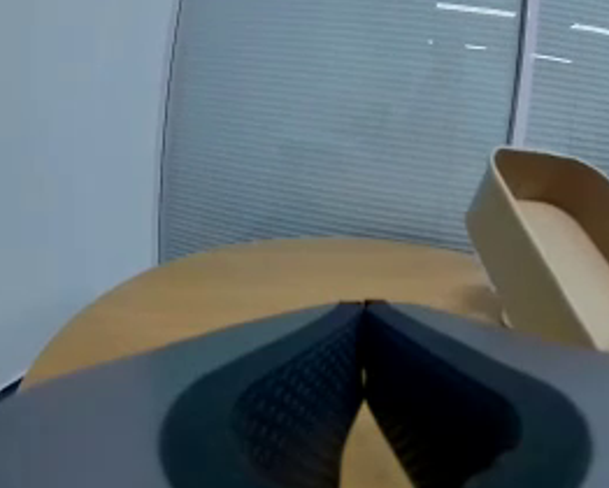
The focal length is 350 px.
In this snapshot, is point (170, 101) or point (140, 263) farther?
point (140, 263)

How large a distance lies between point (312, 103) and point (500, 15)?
1.857 feet

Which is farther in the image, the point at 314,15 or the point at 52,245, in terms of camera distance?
the point at 52,245

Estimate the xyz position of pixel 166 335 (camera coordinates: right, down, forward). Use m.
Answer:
(-0.180, 0.125, 0.470)

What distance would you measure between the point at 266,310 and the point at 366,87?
613 mm

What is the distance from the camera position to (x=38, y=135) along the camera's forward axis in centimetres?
78.2

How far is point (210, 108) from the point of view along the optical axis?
3.169ft

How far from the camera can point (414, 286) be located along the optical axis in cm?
67.8

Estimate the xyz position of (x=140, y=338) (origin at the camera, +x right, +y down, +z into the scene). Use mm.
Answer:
(-209, 127, 457)

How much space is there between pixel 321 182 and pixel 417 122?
0.31 meters

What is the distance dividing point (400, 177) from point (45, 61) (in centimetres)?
98.1

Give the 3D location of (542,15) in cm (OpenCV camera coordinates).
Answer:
(61.2, -56.0, 63.6)

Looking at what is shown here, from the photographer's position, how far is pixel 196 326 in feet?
1.64

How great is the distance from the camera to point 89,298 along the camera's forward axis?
1.06 meters

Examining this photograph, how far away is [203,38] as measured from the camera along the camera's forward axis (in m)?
0.90

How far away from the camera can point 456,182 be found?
861 mm

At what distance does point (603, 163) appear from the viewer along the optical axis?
0.72m

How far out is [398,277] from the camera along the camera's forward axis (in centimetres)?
71.2

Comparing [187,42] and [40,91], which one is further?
[187,42]

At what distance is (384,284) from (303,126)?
487mm

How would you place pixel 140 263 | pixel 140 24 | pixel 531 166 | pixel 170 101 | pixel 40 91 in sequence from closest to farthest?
pixel 531 166
pixel 40 91
pixel 140 24
pixel 170 101
pixel 140 263

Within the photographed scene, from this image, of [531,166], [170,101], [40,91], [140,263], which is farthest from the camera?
[140,263]

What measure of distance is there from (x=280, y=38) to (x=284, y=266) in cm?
60.9
